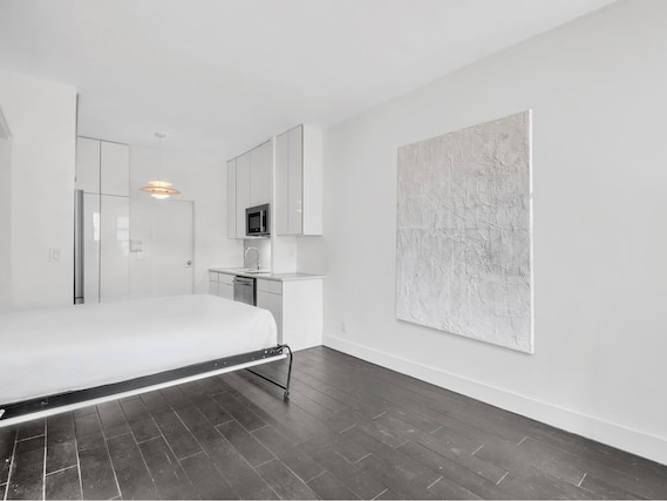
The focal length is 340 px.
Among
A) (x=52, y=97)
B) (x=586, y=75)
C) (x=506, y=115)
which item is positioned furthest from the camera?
(x=52, y=97)

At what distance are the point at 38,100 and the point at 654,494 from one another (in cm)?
519

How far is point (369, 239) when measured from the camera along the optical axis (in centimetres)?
375

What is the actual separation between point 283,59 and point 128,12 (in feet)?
3.49

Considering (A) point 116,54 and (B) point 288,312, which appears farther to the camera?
(B) point 288,312

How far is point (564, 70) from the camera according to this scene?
2.30m

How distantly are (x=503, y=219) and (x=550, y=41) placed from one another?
127 cm

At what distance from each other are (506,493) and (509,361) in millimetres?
1070

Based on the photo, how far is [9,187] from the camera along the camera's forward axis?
121 inches

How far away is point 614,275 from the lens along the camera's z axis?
2.08 m

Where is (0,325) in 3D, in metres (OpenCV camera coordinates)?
(-2.15, 0.49, 2.28)

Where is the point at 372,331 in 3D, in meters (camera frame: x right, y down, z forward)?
(0.42, 0.87, 3.70)

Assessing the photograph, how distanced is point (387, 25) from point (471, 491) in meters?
2.83

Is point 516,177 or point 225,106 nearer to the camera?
point 516,177

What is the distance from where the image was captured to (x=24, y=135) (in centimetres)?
312

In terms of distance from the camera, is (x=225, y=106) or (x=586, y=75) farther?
(x=225, y=106)

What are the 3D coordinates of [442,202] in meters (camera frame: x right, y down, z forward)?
(0.96, -0.42, 2.99)

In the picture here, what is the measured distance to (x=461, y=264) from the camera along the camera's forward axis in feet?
9.30

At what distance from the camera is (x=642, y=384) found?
1.97 m

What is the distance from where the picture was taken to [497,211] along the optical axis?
2592 mm

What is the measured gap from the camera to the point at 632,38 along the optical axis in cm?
201

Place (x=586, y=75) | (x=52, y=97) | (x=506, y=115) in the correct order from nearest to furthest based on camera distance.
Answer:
(x=586, y=75), (x=506, y=115), (x=52, y=97)

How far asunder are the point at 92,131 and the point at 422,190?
13.9 feet
